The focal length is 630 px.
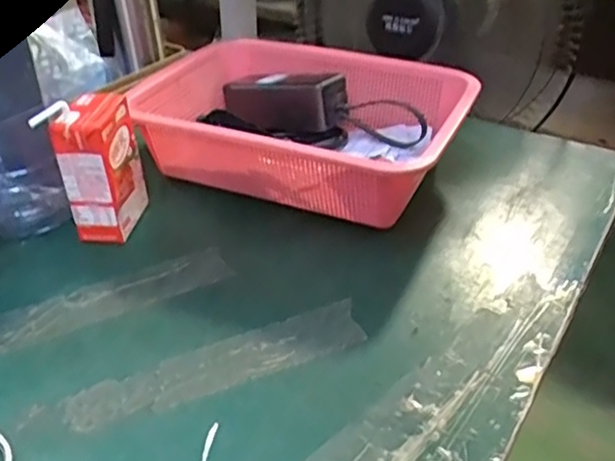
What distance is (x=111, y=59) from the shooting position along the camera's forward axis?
2.314 ft

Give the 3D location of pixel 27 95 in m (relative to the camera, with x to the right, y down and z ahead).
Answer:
(-0.233, -0.112, 0.527)

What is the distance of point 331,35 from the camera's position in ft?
2.568

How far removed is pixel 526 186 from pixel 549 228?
0.178ft

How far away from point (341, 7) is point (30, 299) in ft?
1.597

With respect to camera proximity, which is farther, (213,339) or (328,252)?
(328,252)

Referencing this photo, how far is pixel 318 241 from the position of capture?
1.731ft

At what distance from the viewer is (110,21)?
2.202 feet

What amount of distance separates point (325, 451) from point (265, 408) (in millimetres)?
48

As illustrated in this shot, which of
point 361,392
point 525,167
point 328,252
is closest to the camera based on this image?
point 361,392

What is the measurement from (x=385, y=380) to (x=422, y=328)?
0.055 meters

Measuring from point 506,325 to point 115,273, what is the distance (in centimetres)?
29.8

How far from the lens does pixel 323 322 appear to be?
0.452 m

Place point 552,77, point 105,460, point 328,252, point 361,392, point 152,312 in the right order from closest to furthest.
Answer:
1. point 105,460
2. point 361,392
3. point 152,312
4. point 328,252
5. point 552,77

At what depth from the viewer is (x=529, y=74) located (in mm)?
684

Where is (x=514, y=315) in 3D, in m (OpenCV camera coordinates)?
(0.149, 0.061, 0.454)

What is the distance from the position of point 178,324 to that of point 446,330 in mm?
189

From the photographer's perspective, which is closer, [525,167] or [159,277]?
[159,277]

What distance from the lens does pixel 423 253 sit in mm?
522

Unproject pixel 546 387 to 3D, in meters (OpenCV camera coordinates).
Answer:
(0.482, 0.316, 1.275)

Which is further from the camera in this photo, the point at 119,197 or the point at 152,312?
the point at 119,197

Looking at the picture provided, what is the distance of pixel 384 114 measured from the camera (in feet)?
2.146

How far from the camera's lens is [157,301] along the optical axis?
18.43 inches
